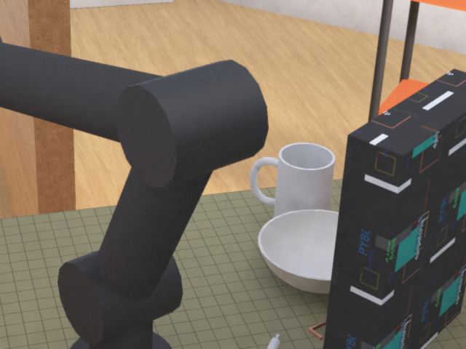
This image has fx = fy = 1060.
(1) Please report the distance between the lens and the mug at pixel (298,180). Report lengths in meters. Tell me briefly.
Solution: Roughly 1.294 meters.
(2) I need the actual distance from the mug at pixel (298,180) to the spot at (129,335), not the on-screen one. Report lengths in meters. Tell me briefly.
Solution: Around 0.361 meters, point to point.
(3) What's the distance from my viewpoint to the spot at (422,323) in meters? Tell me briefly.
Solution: Around 1.125 meters.
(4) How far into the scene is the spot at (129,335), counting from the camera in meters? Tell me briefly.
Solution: 1.018 meters or so.
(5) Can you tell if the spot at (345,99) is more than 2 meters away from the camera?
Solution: yep
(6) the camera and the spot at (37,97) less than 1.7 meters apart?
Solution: yep
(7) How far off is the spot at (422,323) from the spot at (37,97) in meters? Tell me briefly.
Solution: 0.472 meters or so.
